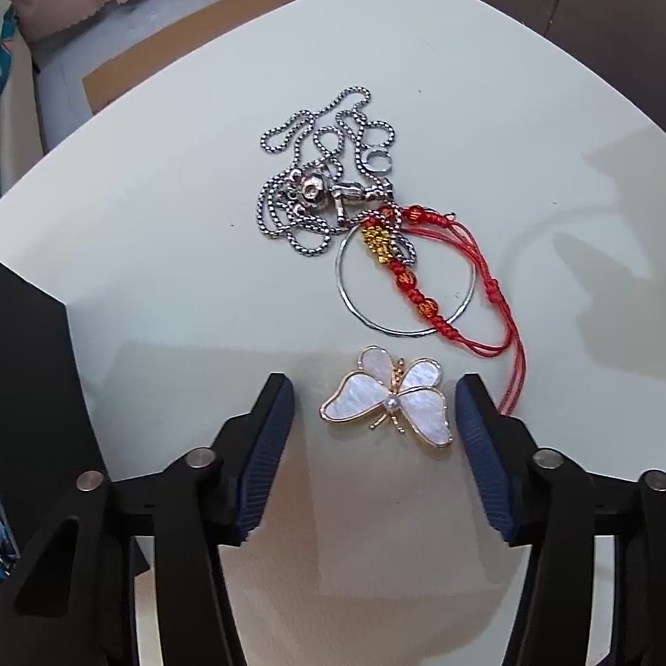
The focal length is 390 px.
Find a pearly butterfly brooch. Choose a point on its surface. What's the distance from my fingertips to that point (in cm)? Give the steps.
Where the fingertips would meet: pixel (371, 383), depth ≈ 13.1 cm
Pearly butterfly brooch: pixel (388, 388), depth ≈ 12.4 cm
Ahead = object depth − fingertip depth = 12.4 − 13.1 = -0.7 cm
Right of the fingertips ≈ 0.6 cm
Down from the fingertips ≈ 0.0 cm
Distance = √(ahead² + right² + down²) = √((-0.7)² + 0.6² + 0.0²) = 0.9 cm
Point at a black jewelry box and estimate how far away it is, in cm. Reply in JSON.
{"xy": [41, 385], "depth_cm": 9.6}
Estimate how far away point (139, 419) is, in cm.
11.9
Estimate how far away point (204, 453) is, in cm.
7.6
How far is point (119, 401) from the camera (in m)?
0.12
